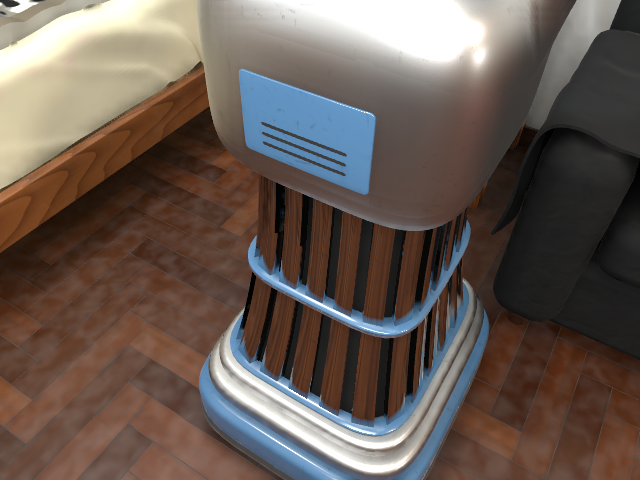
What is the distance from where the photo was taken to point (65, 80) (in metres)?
1.230

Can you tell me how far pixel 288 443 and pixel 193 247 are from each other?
2.246 feet

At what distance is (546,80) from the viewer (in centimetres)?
168.5

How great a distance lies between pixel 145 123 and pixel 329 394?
2.986 ft

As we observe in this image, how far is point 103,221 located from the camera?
61.33 inches

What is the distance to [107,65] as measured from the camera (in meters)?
1.310

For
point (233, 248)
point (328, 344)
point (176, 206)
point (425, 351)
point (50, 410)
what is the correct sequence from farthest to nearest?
1. point (176, 206)
2. point (233, 248)
3. point (50, 410)
4. point (425, 351)
5. point (328, 344)

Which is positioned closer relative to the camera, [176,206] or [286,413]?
[286,413]

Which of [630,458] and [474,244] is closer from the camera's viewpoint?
[630,458]

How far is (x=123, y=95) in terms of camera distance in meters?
1.390

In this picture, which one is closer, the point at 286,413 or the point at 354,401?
the point at 354,401

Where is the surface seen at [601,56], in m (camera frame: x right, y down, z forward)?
(0.579, -0.377, 1.130)

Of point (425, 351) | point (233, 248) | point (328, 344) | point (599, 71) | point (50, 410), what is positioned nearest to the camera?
point (328, 344)

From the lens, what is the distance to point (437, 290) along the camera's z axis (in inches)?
33.01

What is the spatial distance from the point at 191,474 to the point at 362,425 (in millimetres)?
390

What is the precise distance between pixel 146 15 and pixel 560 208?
1057 mm

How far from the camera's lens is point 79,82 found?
4.146 ft

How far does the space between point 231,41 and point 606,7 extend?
1.328m

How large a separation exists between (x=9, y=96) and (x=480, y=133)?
3.324ft

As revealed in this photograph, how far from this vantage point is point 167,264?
144.8 cm

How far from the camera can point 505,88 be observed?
1.681 ft

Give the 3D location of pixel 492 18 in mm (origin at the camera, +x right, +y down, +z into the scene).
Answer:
(146, -188, 466)

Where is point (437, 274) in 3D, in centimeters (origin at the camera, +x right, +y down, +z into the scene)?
(17.4, 5.1, 81.4)
